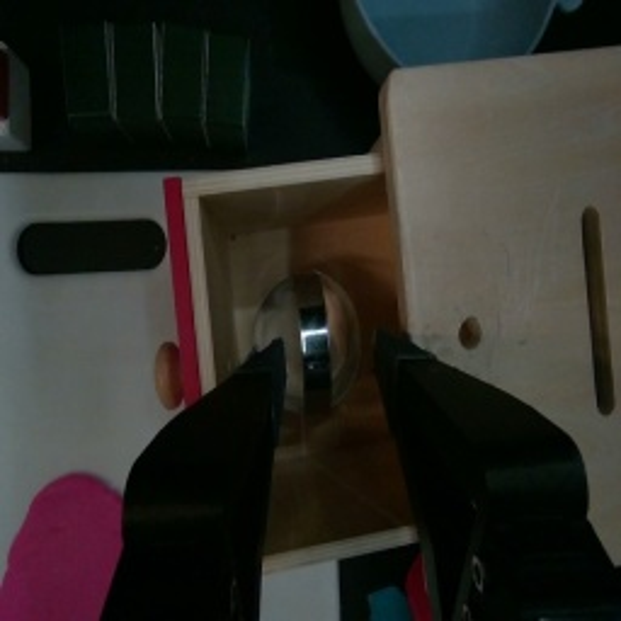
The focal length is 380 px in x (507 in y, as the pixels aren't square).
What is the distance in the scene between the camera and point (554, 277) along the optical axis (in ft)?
0.427

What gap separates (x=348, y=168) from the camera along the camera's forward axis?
13.9cm

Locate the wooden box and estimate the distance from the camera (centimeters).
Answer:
(498,219), 12.8 centimeters

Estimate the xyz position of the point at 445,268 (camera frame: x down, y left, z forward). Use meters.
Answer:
(-0.011, -0.045, 0.126)

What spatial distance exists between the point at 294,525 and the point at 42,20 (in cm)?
24.3

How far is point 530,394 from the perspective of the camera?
0.423ft

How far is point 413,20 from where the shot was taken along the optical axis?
23.9 cm

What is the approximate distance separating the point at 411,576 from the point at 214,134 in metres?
0.232

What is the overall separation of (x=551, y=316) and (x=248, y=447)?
11.0 centimetres

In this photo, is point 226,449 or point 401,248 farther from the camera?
point 401,248

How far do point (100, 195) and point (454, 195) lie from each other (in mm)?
193

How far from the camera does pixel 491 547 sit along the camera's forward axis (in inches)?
2.73

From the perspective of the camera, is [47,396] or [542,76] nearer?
[542,76]

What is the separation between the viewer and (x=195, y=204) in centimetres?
13.2

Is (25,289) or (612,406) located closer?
(612,406)

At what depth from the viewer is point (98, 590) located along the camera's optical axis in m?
0.218

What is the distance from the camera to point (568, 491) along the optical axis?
71mm

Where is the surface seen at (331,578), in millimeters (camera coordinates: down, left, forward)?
(126, -13, 237)
